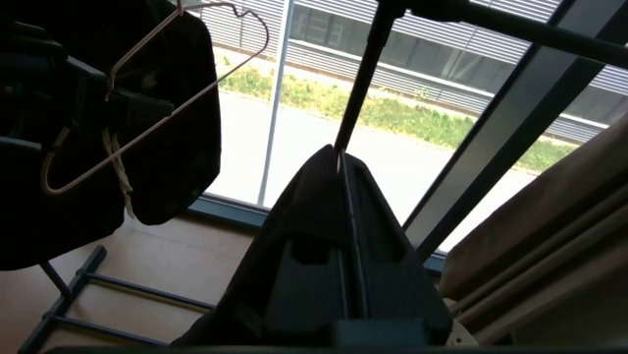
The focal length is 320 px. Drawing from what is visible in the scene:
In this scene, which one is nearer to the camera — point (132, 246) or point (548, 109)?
point (548, 109)

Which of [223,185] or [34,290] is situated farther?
[223,185]

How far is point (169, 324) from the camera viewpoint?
1134mm

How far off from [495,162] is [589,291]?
0.53m

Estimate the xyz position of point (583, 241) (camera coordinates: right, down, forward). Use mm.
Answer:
(734, 177, 858)

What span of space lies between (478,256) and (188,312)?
3.598 ft

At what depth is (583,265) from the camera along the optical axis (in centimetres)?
89.4

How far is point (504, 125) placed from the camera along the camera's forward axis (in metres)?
0.88

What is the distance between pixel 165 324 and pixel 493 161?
48.30 inches

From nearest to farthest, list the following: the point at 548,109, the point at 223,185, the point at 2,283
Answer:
the point at 548,109 < the point at 2,283 < the point at 223,185

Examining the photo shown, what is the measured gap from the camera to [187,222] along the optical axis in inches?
57.31

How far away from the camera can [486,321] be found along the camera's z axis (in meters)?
1.20

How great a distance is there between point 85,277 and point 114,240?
180 mm

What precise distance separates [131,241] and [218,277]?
1.315 ft

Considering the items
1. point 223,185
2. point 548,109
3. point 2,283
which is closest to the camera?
point 548,109

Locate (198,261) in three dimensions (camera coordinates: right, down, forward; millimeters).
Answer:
(-491, 358, 1337)

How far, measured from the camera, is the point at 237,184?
162.7 centimetres

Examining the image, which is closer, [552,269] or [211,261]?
[552,269]

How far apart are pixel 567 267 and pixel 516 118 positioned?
0.48 m

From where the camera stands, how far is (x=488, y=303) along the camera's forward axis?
1.14 meters

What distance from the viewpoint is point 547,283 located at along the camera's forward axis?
99.8 cm

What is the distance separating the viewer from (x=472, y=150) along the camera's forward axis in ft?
3.27

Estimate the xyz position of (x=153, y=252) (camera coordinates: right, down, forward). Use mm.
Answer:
(-675, 317, 1316)
